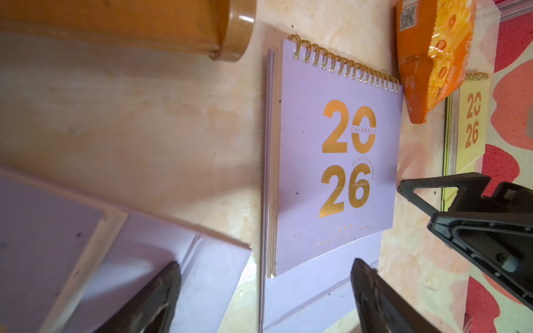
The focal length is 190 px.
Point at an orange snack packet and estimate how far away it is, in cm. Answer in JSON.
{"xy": [434, 23], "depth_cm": 14.9}
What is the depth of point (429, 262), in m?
0.302
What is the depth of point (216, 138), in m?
0.105
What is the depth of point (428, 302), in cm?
31.8
